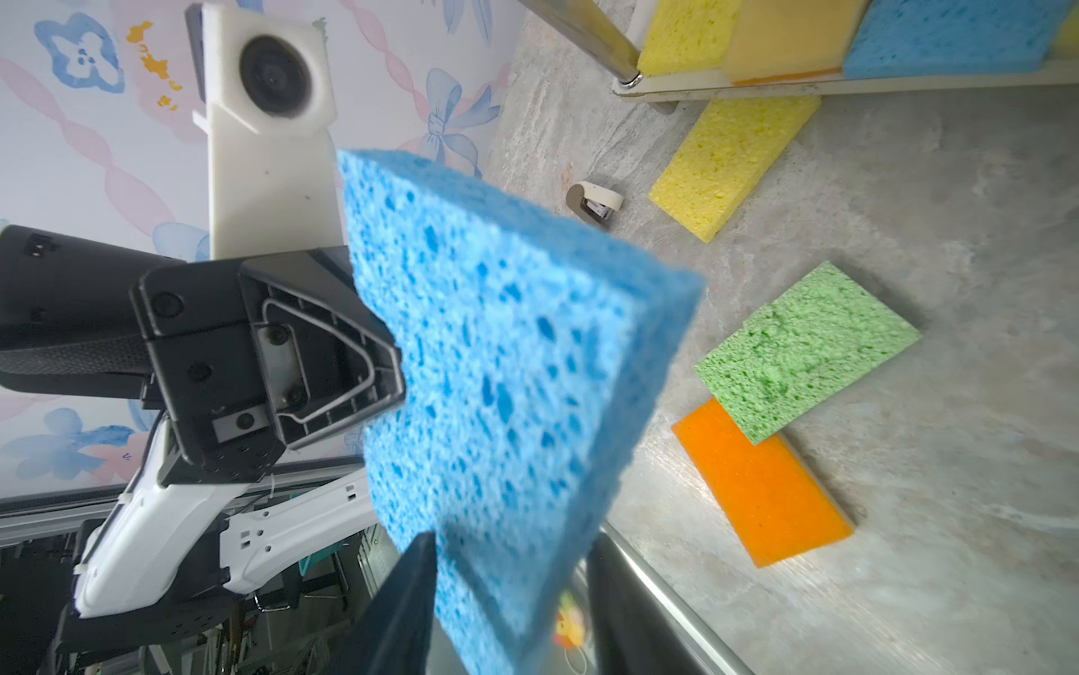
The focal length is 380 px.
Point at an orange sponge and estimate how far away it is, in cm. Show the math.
Location: (784, 516)
Opposite edges: (719, 505), (797, 457)
Apparent size = √((797 - 719)² + (505 - 457)²) = 92 px
Actual size ≈ 6.8 cm
Depth = focal length × actual size / apparent size = 380 × 6.8 / 92 = 28.1 cm
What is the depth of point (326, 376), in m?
0.138
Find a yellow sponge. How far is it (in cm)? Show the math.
Location: (743, 130)
Opposite edges: (698, 119), (765, 173)
Apparent size = √((765 - 698)² + (173 - 119)²) = 86 px
Actual size ≈ 7.7 cm
Depth = focal length × actual size / apparent size = 380 × 7.7 / 86 = 34.0 cm
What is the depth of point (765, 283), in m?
0.313
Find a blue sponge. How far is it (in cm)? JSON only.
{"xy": [537, 317], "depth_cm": 5.8}
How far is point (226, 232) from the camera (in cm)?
14.2
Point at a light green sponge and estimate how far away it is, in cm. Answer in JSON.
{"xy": [826, 333], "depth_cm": 26.3}
